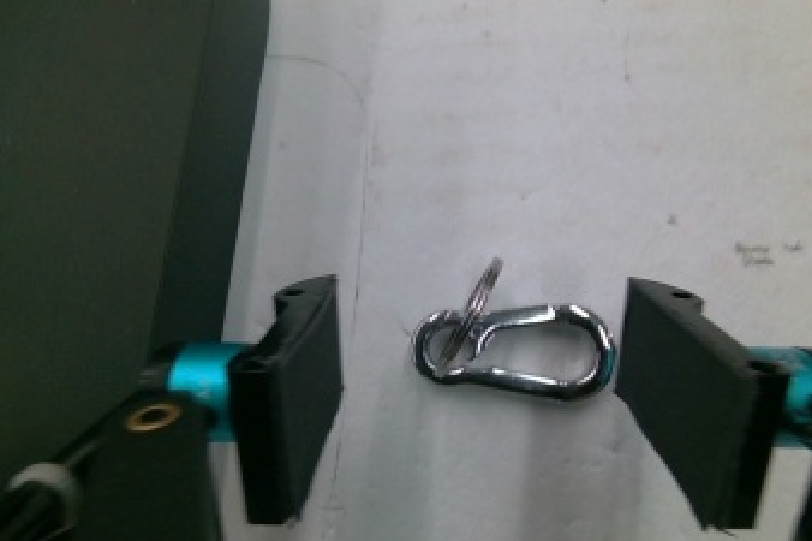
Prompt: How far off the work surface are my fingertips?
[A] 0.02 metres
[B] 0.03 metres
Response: A

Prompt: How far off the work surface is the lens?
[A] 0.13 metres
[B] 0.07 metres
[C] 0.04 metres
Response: A

